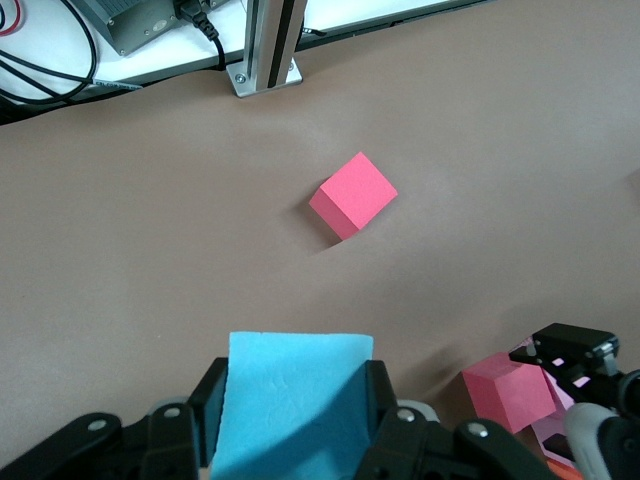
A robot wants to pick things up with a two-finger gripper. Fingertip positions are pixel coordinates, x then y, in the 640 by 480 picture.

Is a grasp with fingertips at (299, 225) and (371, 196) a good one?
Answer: No

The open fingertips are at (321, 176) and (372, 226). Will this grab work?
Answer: Yes

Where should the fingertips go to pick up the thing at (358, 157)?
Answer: [[326, 169], [375, 227]]

